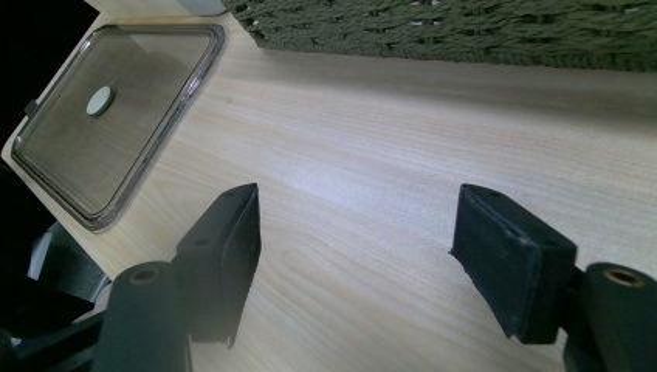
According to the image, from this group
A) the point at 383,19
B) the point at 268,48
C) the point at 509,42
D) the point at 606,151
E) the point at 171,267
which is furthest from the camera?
the point at 268,48

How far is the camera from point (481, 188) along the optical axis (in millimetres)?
95

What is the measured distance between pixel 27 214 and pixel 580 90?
1620 millimetres

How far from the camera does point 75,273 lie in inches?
52.37

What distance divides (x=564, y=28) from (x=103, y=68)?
1.491 feet

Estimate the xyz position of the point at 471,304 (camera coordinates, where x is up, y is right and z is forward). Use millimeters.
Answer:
(-45, 54, 125)

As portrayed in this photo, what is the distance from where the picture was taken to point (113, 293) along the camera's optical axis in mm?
60

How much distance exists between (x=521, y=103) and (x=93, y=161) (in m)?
0.343

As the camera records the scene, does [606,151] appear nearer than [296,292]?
Yes

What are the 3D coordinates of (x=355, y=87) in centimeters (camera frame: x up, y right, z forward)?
(5.7, 1.6, 19.6)

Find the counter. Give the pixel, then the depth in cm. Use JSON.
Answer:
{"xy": [372, 123], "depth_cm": 18.0}

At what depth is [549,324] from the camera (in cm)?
7.0

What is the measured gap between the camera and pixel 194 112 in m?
0.267

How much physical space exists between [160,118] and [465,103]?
0.244 m

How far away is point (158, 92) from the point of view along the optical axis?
30.7 centimetres

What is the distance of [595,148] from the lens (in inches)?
4.94

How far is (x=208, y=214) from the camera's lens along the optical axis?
0.083 meters

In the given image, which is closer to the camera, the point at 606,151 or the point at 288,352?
the point at 606,151
